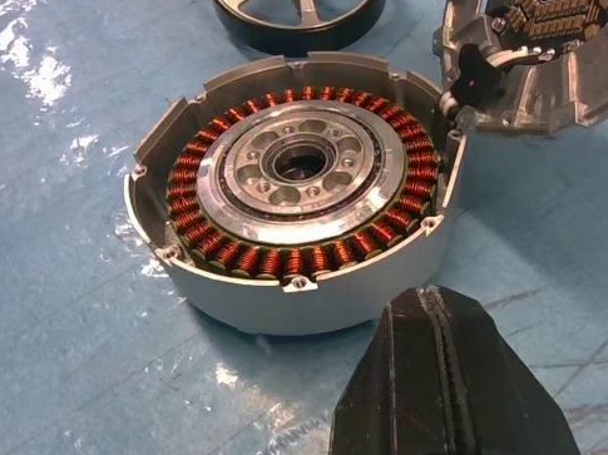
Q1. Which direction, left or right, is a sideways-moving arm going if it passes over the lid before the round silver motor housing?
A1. Left

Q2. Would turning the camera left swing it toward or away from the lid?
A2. Away from

